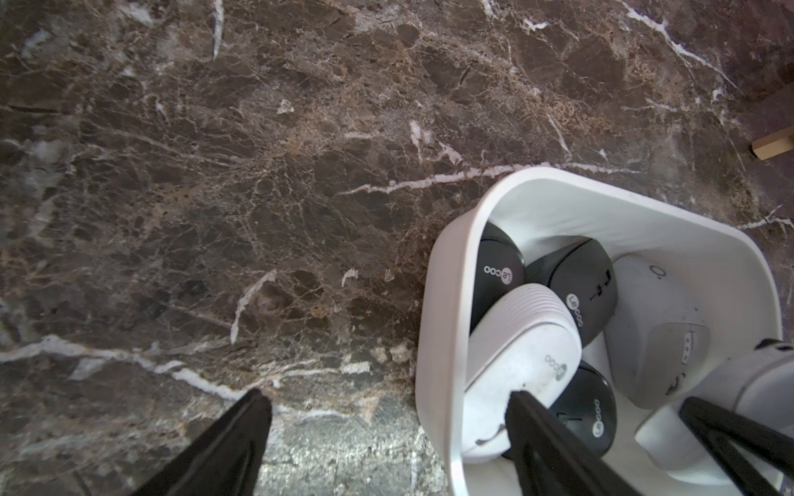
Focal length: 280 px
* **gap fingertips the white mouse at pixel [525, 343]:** 7 cm.
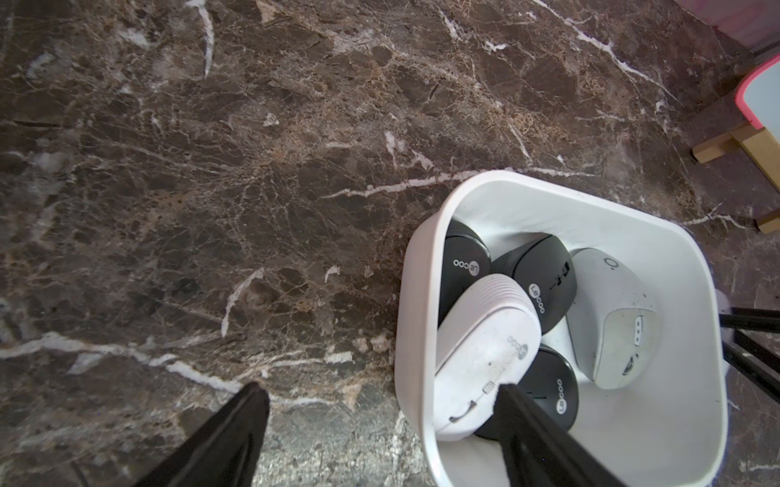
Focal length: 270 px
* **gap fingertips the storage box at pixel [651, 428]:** 25 cm.
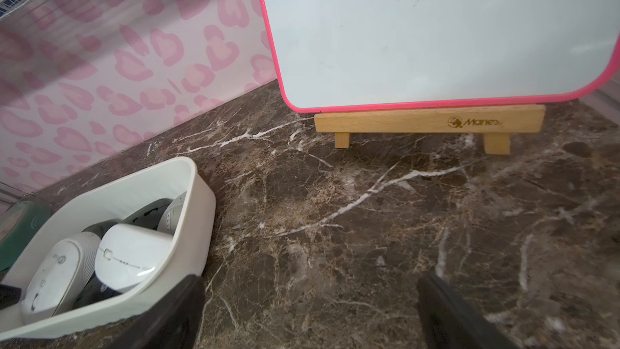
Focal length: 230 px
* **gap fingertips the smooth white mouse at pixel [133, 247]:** 24 cm.
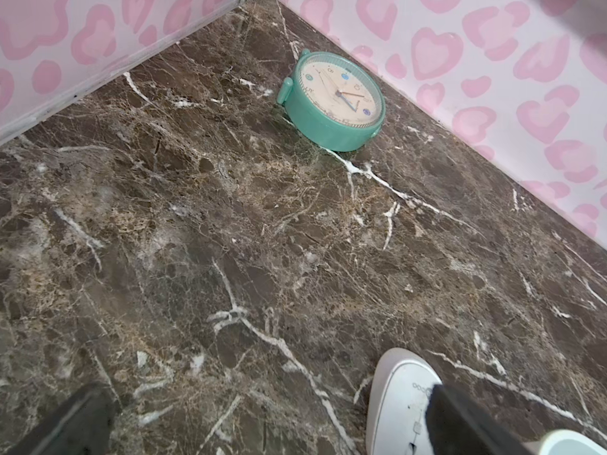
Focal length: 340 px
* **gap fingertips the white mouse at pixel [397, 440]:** 21 cm.
